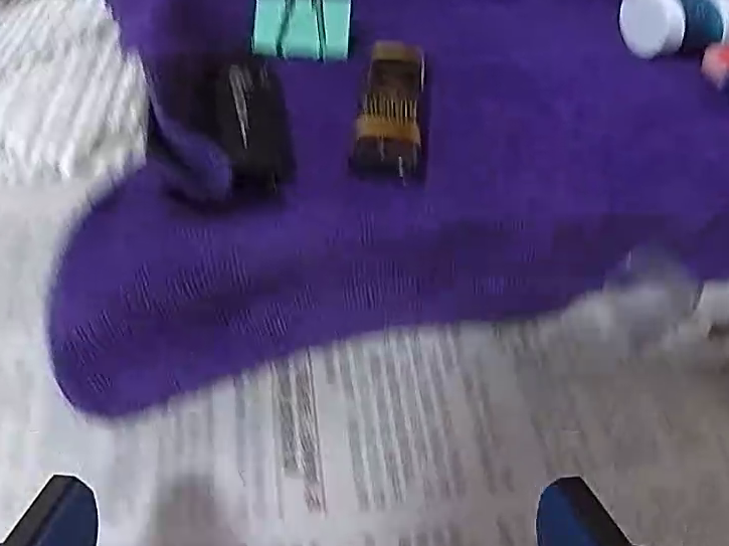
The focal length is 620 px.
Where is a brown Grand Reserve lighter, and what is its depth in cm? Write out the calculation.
Position in the image: (396, 78)
Endpoints: (360, 106), (422, 114)
Apparent span = sqrt((422 - 360)**2 + (114 - 106)**2) = 63 px
Actual span ~ 2.2 cm
Distance from the camera = focal length * actual span / apparent span = 620 * 2.2 / 63 = 21.7 cm
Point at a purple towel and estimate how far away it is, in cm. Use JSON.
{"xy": [569, 151], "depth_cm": 21.2}
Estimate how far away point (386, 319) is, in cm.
16.2
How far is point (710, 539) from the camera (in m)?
0.13
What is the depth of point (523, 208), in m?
0.15
